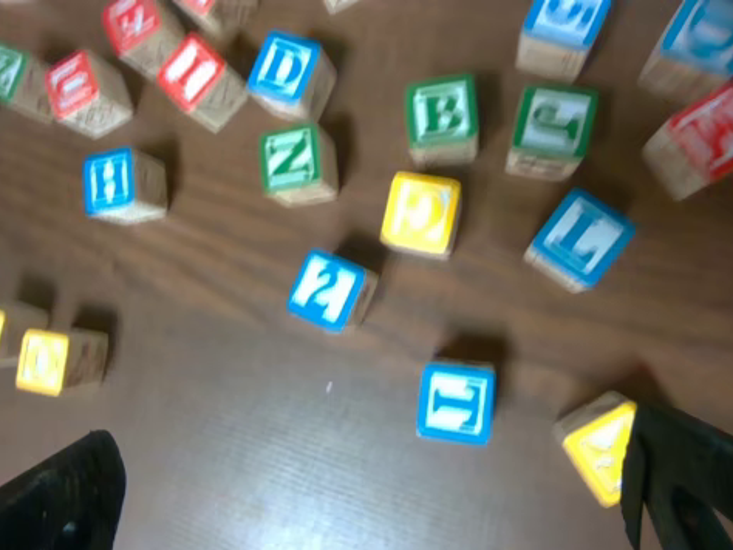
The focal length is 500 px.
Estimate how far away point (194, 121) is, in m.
0.287
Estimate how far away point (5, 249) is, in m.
0.311
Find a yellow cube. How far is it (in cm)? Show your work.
Location: (422, 200)
Edges: (414, 251), (428, 177)
Size in the image = √((428 - 414)² + (251 - 177)²) = 75 px
Physical size ≈ 3.3 cm
Distance = focal length × physical size / size in the image = 500 × 3.3 / 75 = 22.0 cm
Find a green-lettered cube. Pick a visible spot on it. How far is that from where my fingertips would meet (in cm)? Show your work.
Where the fingertips would meet: pixel (357, 459), depth ≈ 9.5 cm
Green-lettered cube: pixel (551, 141), depth ≈ 21.1 cm
Ahead = object depth - fingertip depth = 21.1 - 9.5 = 11.6 cm
Right of the fingertips ≈ 8.1 cm
Down from the fingertips ≈ -9.2 cm
Distance = √(ahead² + right² + down²) = √(11.6² + 8.1² + (-9.2)²) = 16.9 cm
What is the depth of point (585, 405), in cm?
22.6
